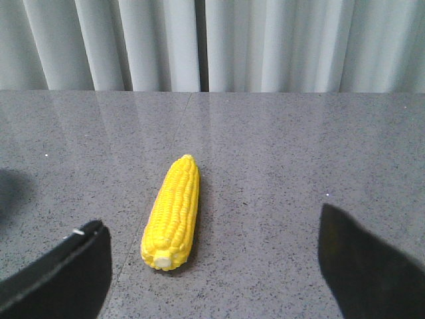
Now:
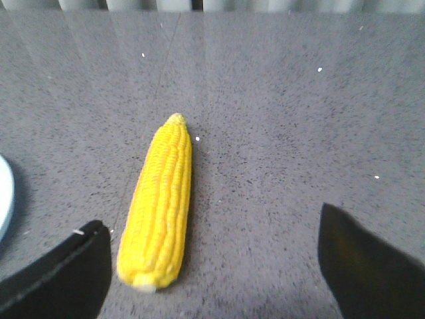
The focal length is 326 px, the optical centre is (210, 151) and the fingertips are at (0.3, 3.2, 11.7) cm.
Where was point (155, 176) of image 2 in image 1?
[171, 188]
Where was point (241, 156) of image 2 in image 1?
[238, 187]
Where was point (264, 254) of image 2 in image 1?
[256, 251]
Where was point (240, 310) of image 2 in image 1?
[236, 288]
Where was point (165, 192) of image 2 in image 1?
[179, 197]
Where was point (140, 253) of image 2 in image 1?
[160, 233]
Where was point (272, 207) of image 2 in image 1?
[263, 220]
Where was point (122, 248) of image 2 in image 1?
[146, 232]
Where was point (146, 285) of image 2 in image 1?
[163, 258]
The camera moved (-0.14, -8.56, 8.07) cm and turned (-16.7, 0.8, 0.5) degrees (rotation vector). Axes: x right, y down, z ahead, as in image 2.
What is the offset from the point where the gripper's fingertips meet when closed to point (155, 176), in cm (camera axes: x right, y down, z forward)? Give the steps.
Match in image 1: (171, 188)
Lens distortion: small
Corrected for the turn = (171, 188) rotated by (16.7, -0.8, -0.5) degrees = (166, 93)
Shift in y = 93 - 176 = -83 px
Pixels from centre = 93 - 151 = -58 px
Depth = (focal length * move down - pixels from centre * move ahead) / shift = (326 * (-8.56) - (-58) * 8.07) / (-83) = (-2790.56 - (-468.06)) / (-83) = -2322.5 / (-83) = 28.0 cm
Right of the camera = (x - centre x) * depth / focal length = (155 - 210) * 28.0 / 326 = -4.7 cm
Down from the camera = (y - centre y) * depth / focal length = (176 - 151) * 28.0 / 326 = 2.1 cm
Offset = (right, down, depth) - fingertips = (-4.7, 2.1, 28.0) - (0.3, 3.2, 11.7) = (-5.0, -1.1, 16.3) cm
Between the fingers? no
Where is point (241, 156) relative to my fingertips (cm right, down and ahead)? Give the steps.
Match in image 1: (238, 187)
Lens distortion: small
Corrected for the turn = (238, 187) rotated by (16.7, -0.8, -0.5) degrees = (234, 91)
Shift in y = 91 - 156 = -65 px
Pixels from centre = 91 - 151 = -60 px
Depth = (focal length * move down - pixels from centre * move ahead) / shift = (326 * (-8.56) - (-60) * 8.07) / (-65) = (-2790.56 - (-484.2)) / (-65) = -2306.36 / (-65) = 35.5 cm
Right of the camera = (x - centre x) * depth / focal length = (241 - 210) * 35.5 / 326 = 3.4 cm
Down from the camera = (y - centre y) * depth / focal length = (156 - 151) * 35.5 / 326 = 0.5 cm
Offset = (right, down, depth) - fingertips = (3.4, 0.5, 35.5) - (0.3, 3.2, 11.7) = (3.1, -2.7, 23.8) cm
Between the fingers? no
